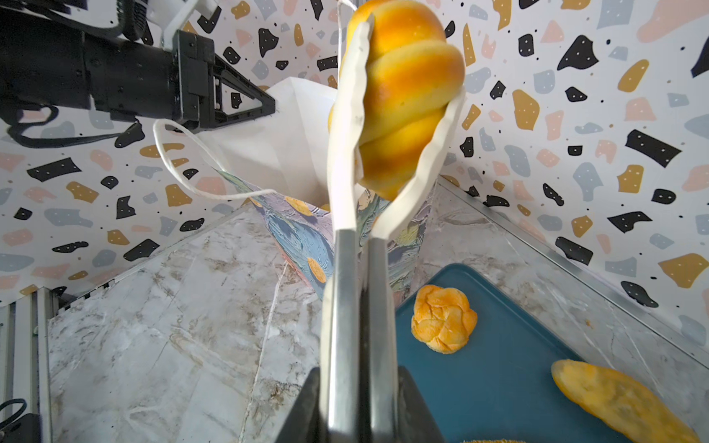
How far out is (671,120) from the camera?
0.319m

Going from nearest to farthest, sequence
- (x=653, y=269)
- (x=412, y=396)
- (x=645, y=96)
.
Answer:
(x=412, y=396) < (x=645, y=96) < (x=653, y=269)

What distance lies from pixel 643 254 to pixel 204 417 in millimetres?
642

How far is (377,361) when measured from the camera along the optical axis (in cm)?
7.1

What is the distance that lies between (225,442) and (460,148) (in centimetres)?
58.7

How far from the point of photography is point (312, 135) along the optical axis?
0.373 meters

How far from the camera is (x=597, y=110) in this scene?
0.369m

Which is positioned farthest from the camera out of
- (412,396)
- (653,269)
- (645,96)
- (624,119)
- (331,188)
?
(653,269)

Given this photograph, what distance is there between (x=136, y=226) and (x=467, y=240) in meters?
0.627

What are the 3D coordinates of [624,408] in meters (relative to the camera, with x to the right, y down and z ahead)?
(0.299, 0.193, 0.309)

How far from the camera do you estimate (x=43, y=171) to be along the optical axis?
42.8 centimetres

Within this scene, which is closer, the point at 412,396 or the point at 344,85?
the point at 412,396

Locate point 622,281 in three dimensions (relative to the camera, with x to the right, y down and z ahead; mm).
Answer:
(426, 88, 441)

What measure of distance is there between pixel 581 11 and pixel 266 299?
1.858 feet

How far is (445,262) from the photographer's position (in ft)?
1.602

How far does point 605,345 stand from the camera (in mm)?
389

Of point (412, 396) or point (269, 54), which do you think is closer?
point (412, 396)

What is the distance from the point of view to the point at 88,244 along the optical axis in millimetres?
515

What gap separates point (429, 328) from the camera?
370mm

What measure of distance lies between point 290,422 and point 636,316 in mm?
577

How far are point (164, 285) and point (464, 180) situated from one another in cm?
60.4

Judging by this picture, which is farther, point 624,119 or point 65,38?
point 624,119

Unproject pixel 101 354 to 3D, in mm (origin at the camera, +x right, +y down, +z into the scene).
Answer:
(-378, 185, 426)
